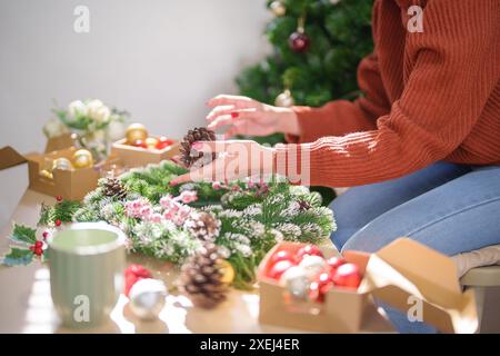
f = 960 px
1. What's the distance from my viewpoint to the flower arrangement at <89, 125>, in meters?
Approximately 1.647 m.
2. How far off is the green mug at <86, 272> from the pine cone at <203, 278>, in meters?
Approximately 0.126 m.
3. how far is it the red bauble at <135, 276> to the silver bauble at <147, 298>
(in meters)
Approximately 0.065 m.
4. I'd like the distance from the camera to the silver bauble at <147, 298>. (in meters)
Approximately 1.016 m.
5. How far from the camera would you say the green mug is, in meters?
Approximately 0.992 m.
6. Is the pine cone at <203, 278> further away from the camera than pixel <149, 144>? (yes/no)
No.
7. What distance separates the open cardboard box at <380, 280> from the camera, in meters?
Approximately 1.028 m.
